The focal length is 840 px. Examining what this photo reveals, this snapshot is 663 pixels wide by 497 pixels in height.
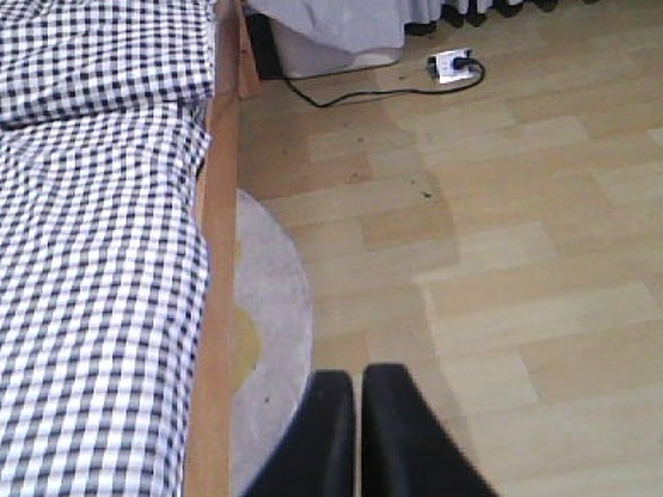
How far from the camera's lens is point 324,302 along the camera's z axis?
5.165ft

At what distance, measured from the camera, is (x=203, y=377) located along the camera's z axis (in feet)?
3.094

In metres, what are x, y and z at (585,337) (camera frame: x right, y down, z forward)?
(0.422, 0.148, 1.407)

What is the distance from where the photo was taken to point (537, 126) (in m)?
1.959

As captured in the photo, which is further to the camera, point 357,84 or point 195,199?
point 357,84

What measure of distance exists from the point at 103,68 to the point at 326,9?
1.083 metres

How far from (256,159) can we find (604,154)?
79.9 cm

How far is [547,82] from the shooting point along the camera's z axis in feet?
6.955

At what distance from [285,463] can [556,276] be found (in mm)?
1502

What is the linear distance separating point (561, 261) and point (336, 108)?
83.0cm

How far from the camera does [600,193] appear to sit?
1717mm

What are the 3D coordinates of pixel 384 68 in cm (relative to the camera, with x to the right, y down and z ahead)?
(14.7, -49.7, 232.1)

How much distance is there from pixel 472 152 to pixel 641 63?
567mm

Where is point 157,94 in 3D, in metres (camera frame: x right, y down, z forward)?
(-0.245, -0.219, 1.200)

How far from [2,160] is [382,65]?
4.548 ft

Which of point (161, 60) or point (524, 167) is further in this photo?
point (524, 167)

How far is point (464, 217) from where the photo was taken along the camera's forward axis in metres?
1.723

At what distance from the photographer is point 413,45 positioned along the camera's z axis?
94.77 inches

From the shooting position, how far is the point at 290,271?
1.650m

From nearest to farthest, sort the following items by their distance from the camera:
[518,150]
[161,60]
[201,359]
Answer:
[201,359]
[161,60]
[518,150]

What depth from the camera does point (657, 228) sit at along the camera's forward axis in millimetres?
1599

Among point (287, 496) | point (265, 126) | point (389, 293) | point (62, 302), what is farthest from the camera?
point (265, 126)

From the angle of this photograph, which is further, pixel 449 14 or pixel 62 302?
pixel 449 14
